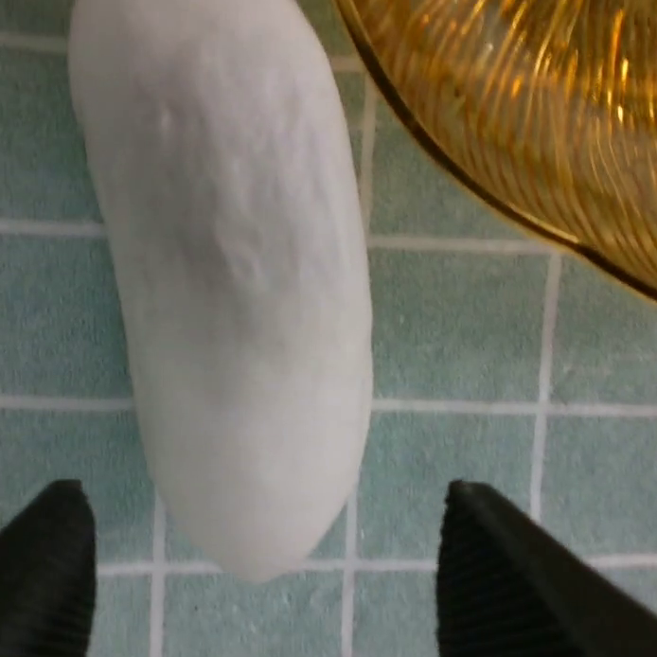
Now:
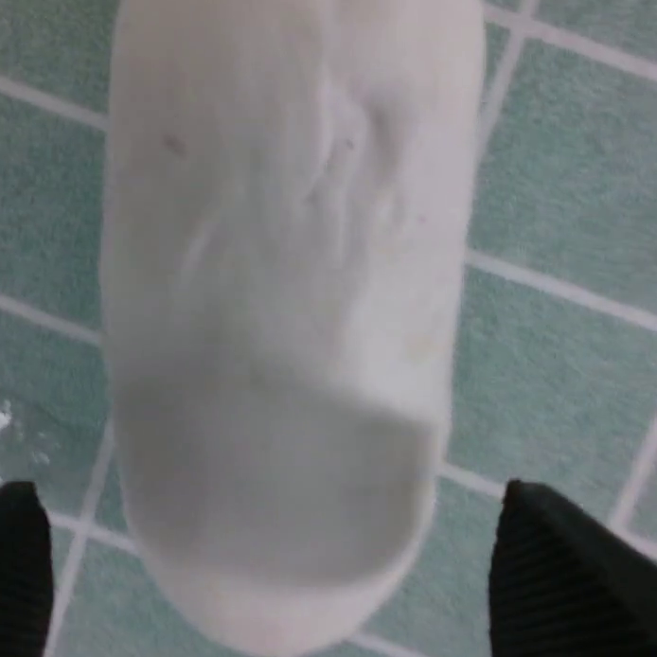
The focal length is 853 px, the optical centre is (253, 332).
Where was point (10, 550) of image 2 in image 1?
on the gripper
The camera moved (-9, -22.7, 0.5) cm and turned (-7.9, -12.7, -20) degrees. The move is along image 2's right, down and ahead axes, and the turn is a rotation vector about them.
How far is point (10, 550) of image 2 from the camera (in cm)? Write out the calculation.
Match in image 1: it moves with the camera, so can't triangulate
Depth ≈ 10.0 cm
